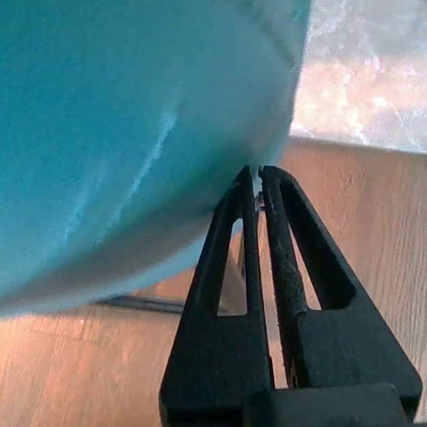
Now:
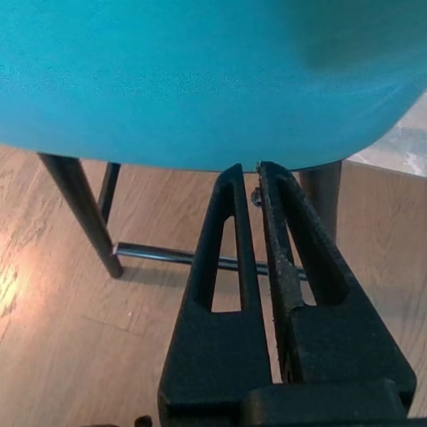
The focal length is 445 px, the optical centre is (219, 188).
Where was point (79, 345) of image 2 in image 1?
[30, 361]
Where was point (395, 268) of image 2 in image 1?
[352, 242]
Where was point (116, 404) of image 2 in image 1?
[76, 418]
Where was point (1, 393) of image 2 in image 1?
out of view
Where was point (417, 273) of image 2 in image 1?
[373, 244]
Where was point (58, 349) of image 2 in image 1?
[8, 368]
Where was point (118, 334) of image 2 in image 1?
[71, 344]
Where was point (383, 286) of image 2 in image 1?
hidden
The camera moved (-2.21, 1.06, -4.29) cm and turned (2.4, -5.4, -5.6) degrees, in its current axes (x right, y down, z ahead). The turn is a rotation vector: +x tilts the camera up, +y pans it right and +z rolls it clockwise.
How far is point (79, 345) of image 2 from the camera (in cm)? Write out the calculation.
Match in image 1: (30, 361)
Lens distortion: small
Corrected for the turn = (30, 361) rotated by (-2.4, 5.4, 5.6) degrees = (59, 359)
Parallax in x = 59 − 79 = -20 px
Pixels from centre = 59 − 219 = -160 px
Depth = (focal length × move right − pixels from centre × move ahead) / parallax = (445 × (-2.21) − (-160) × (-4.29)) / (-20) = (-983.45 − 686.4) / (-20) = -1669.85 / (-20) = 83.5 cm
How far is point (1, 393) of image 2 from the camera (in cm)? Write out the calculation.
Match in image 1: out of view, so can't triangulate
Depth by eye ≈ 80.1 cm
